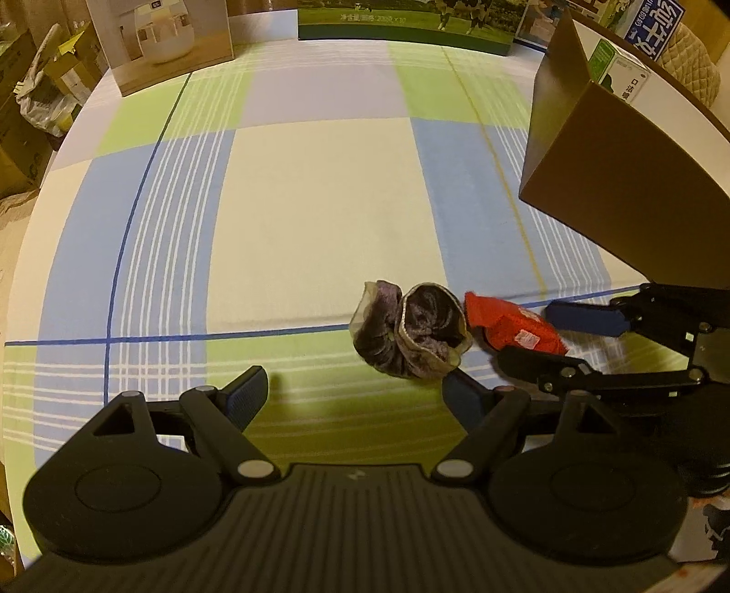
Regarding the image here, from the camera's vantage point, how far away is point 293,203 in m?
0.220

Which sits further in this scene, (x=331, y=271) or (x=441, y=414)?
(x=331, y=271)

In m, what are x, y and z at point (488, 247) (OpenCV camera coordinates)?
(0.089, -0.029, 0.218)

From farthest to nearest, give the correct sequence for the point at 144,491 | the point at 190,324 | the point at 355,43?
the point at 355,43 → the point at 190,324 → the point at 144,491

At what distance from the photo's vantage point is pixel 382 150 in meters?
0.245

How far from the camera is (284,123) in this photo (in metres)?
0.251

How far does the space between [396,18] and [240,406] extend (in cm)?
40.8

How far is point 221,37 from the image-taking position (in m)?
0.260

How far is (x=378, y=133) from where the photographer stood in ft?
0.828

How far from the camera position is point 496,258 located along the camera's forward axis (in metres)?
0.215

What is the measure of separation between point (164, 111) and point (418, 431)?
0.340m

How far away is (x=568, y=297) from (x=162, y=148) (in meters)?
0.339

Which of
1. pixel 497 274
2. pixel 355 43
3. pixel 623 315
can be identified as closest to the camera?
pixel 623 315

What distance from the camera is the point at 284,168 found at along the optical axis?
0.232 metres

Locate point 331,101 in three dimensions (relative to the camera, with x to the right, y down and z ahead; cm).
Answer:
(-2.2, -16.6, 26.6)

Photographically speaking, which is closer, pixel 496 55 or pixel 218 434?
pixel 218 434

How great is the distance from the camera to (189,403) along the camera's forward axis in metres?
0.087

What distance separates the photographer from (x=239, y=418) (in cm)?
11.2

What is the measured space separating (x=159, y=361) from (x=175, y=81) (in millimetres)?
292

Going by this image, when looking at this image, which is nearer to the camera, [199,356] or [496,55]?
[199,356]

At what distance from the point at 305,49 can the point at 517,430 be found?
0.392 m

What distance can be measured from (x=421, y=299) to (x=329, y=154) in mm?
147

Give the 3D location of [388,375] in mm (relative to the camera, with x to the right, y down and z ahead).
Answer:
(17, 46, 181)
